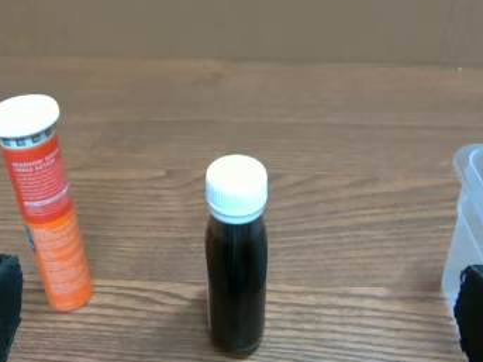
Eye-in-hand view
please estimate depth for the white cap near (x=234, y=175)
around 214 mm
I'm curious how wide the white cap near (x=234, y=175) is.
around 28 mm
